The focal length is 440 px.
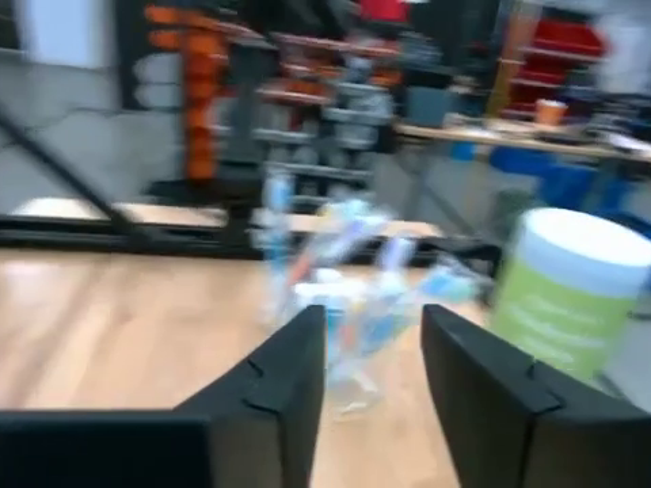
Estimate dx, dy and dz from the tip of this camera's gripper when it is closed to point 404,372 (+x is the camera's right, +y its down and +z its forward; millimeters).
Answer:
(79, 127, 388)

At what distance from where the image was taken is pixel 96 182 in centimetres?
295.8

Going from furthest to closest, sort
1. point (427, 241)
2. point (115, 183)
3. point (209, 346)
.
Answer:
1. point (115, 183)
2. point (427, 241)
3. point (209, 346)

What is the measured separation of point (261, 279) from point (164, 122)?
2.395 meters

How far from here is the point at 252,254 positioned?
675 mm

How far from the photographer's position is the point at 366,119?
213.3 centimetres

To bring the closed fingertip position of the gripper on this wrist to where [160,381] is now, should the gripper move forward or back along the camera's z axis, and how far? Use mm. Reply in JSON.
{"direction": "forward", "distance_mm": 331}

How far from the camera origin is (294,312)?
0.456 m

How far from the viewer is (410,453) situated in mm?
400

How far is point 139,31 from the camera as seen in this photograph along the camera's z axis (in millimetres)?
3772

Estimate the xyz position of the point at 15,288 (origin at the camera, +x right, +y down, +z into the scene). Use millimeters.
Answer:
(-385, 55, 543)

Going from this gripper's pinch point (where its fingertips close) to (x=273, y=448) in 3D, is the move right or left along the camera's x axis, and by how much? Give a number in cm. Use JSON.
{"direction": "left", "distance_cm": 1.8}

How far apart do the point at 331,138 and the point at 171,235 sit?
1.710m

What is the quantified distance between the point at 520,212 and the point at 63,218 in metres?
2.922

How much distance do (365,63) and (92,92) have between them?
381.2 cm

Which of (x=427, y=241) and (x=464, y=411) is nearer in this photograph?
(x=464, y=411)

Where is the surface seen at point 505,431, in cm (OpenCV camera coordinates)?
(2.7, 2.8, 6.5)

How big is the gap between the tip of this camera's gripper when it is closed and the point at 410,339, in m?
0.465

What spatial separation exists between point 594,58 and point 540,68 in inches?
21.90

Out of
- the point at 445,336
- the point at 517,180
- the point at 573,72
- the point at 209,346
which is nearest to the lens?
the point at 445,336

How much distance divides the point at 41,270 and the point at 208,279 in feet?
0.716

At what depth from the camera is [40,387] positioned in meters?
0.414

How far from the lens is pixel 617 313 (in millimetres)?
344

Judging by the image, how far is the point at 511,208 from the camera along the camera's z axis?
10.099 feet

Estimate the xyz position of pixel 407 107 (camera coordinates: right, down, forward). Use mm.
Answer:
(410, -680, 2182)

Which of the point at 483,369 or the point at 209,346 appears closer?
the point at 483,369

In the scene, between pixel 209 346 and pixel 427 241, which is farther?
pixel 427 241
